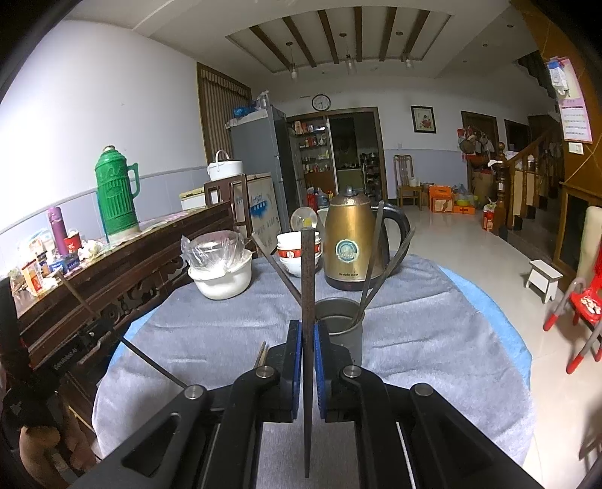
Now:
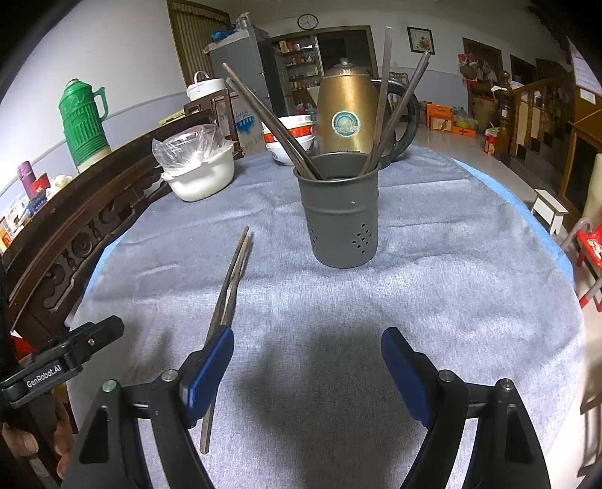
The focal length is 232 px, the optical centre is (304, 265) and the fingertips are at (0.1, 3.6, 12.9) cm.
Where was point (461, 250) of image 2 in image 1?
[426, 365]
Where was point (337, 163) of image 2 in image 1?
[335, 305]
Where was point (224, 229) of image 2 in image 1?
[245, 336]
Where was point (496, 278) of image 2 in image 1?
[451, 384]
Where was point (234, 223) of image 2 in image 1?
[253, 332]
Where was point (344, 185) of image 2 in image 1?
[336, 335]
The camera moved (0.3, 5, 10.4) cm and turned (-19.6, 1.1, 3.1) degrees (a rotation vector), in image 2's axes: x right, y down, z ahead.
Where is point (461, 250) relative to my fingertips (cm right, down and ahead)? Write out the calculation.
Same point in image 1: (426, 365)
Lens distortion: large, but it has little effect on this depth
Without the rotation = (426, 365) rotated by (19.6, -1.1, -3.1) degrees = (414, 274)
Shift in x = 414 - 461 = -47 px
Pixels from centre = 414 - 304 = 110 px
Depth = (focal length * move right - pixels from centre * move ahead) / shift = (232 * 0.3 - 110 * 10.4) / (-47) = (69.6 - 1144) / (-47) = -1074.4 / (-47) = 22.9 cm
Right of the camera ≈ 18.7 cm
Down from the camera ≈ -1.8 cm
Offset = (right, down, depth) - fingertips = (18.7, -1.8, 22.9) - (0.1, 3.6, 12.9) = (18.6, -5.4, 10.0) cm
Would the fingertips close on that exact spot? no
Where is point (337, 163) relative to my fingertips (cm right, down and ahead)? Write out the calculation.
Same point in image 1: (335, 305)
Lens distortion: too large to triangulate
Depth by eye ≈ 22.6 cm
Right of the camera ≈ 3.5 cm
Down from the camera ≈ -10.7 cm
Offset = (right, down, depth) - fingertips = (3.5, -10.7, 22.6) - (0.1, 3.6, 12.9) = (3.4, -14.3, 9.7) cm
Would the fingertips close on that exact spot? no
